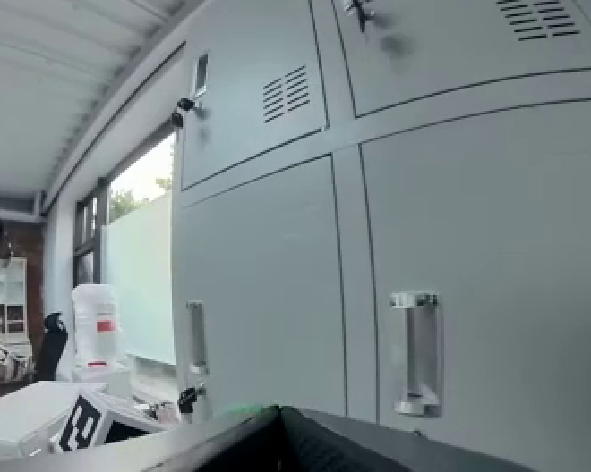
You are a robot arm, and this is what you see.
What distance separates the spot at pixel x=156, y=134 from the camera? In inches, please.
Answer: about 77.9 in
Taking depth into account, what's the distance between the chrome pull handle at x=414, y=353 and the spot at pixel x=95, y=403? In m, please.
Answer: about 0.269 m
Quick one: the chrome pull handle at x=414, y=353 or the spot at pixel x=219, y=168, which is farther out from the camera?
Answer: the spot at pixel x=219, y=168
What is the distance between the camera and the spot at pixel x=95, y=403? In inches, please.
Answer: about 6.1 in
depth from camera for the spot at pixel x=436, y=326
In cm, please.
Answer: about 20.5 cm
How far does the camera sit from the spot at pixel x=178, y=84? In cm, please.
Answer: about 158.4 cm
